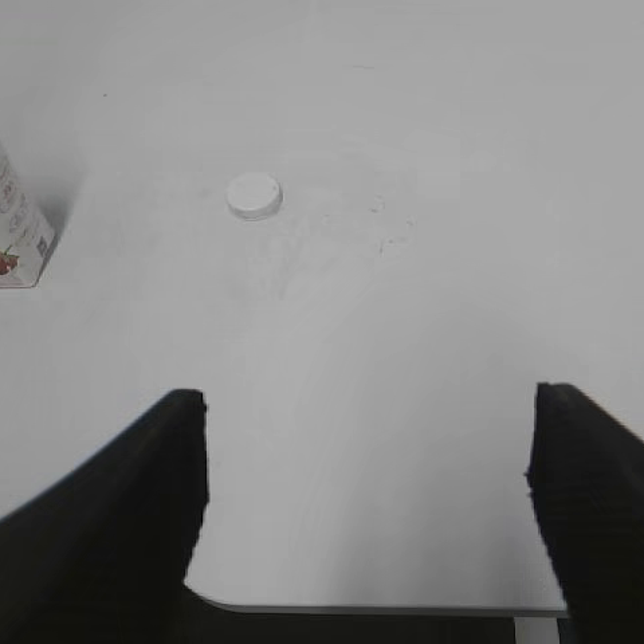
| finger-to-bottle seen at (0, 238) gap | 37.9 cm |
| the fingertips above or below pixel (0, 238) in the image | below |
